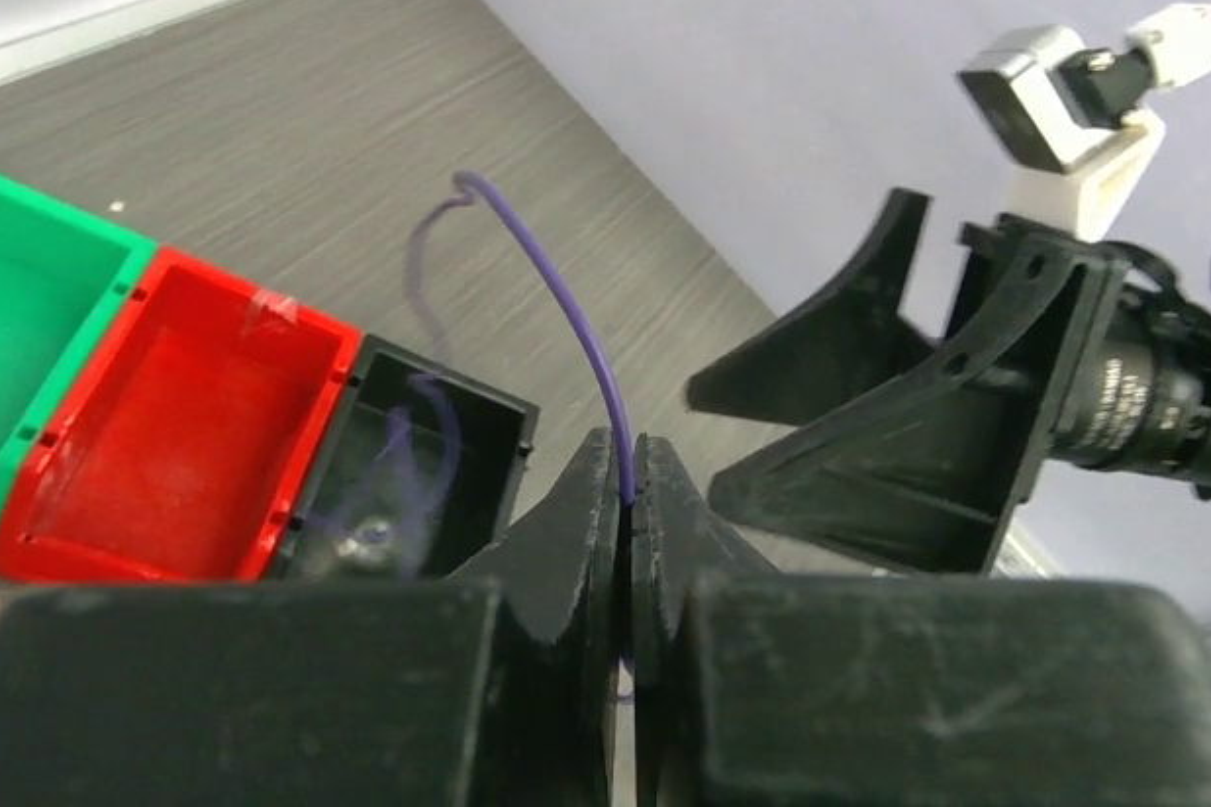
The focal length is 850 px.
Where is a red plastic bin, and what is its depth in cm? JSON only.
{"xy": [171, 453], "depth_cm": 49.9}
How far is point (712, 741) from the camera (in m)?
0.031
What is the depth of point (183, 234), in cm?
56.1
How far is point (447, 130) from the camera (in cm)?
71.0
